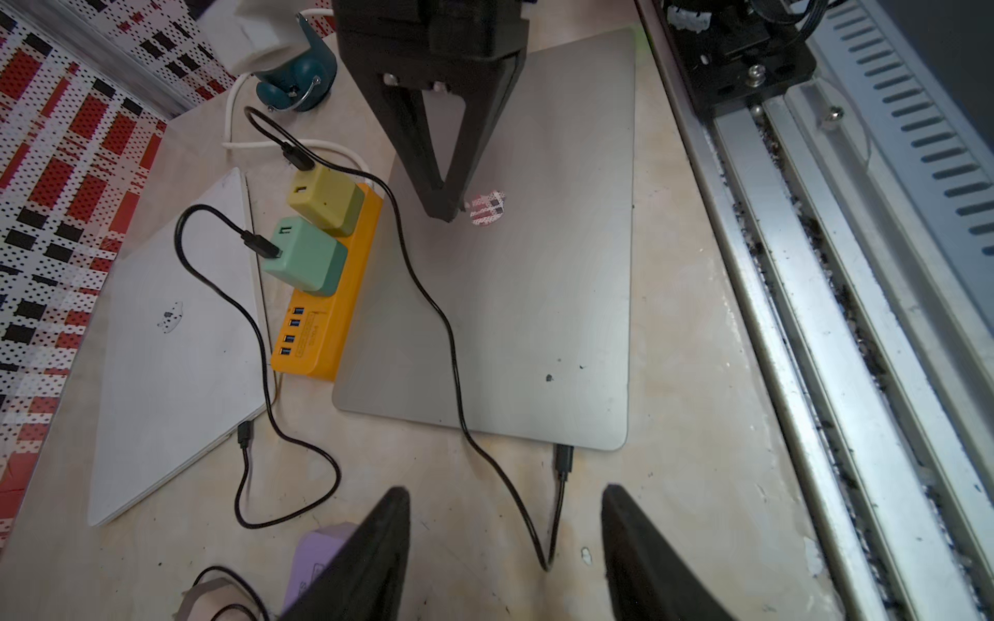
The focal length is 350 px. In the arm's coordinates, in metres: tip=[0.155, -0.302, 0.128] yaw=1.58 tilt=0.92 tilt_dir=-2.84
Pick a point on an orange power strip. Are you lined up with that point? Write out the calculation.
Orange power strip: at (329, 332)
Spot straight below the gripper: (577, 481)
Offset right in the image ≈ -0.173 m
Offset up in the image ≈ 0.095 m
Image right, in the arm's axes = (cos(yaw), sin(yaw)) = (cos(1.58), sin(1.58)) = (-0.009, 1.000)
Image up, in the arm's axes = (-sin(yaw), cos(yaw)) = (-1.000, -0.009)
Move = offset right × image right + offset up × image up = -0.173 × (-0.009, 1.000) + 0.095 × (-1.000, -0.009) = (-0.093, -0.174) m
New position = tip + move = (0.155, -0.302) + (-0.093, -0.174) = (0.062, -0.476) m
Distance to move = √((-0.093)² + (-0.174)²) = 0.197 m
Lined up (within 0.02 m)? 0.197 ≥ 0.02, so no
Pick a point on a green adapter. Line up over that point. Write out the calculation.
Green adapter: at (305, 258)
Spot straight below the gripper: (577, 481)
Offset right in the image ≈ -0.168 m
Offset up in the image ≈ 0.135 m
Image right, in the arm's axes = (cos(yaw), sin(yaw)) = (cos(1.58), sin(1.58)) = (-0.009, 1.000)
Image up, in the arm's axes = (-sin(yaw), cos(yaw)) = (-1.000, -0.009)
Move = offset right × image right + offset up × image up = -0.168 × (-0.009, 1.000) + 0.135 × (-1.000, -0.009) = (-0.133, -0.169) m
New position = tip + move = (0.155, -0.302) + (-0.133, -0.169) = (0.022, -0.471) m
Distance to move = √((-0.133)² + (-0.169)²) = 0.215 m
Lined up before the move (within 0.02 m)? 0.215 ≥ 0.02, so no
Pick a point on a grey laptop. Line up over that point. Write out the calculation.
Grey laptop: at (538, 301)
Spot straight below the gripper: (577, 481)
Offset right in the image ≈ -0.013 m
Offset up in the image ≈ 0.100 m
Image right, in the arm's axes = (cos(yaw), sin(yaw)) = (cos(1.58), sin(1.58)) = (-0.009, 1.000)
Image up, in the arm's axes = (-sin(yaw), cos(yaw)) = (-1.000, -0.009)
Move = offset right × image right + offset up × image up = -0.013 × (-0.009, 1.000) + 0.100 × (-1.000, -0.009) = (-0.100, -0.014) m
New position = tip + move = (0.155, -0.302) + (-0.100, -0.014) = (0.055, -0.316) m
Distance to move = √((-0.100)² + (-0.014)²) = 0.101 m
Lined up before the move (within 0.02 m)? 0.101 ≥ 0.02, so no
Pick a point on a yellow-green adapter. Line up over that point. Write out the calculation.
Yellow-green adapter: at (323, 201)
Spot straight below the gripper: (577, 481)
Offset right in the image ≈ -0.160 m
Offset up in the image ≈ 0.178 m
Image right, in the arm's axes = (cos(yaw), sin(yaw)) = (cos(1.58), sin(1.58)) = (-0.009, 1.000)
Image up, in the arm's axes = (-sin(yaw), cos(yaw)) = (-1.000, -0.009)
Move = offset right × image right + offset up × image up = -0.160 × (-0.009, 1.000) + 0.178 × (-1.000, -0.009) = (-0.177, -0.162) m
New position = tip + move = (0.155, -0.302) + (-0.177, -0.162) = (-0.022, -0.464) m
Distance to move = √((-0.177)² + (-0.162)²) = 0.240 m
Lined up before the move (within 0.02 m)? 0.240 ≥ 0.02, so no
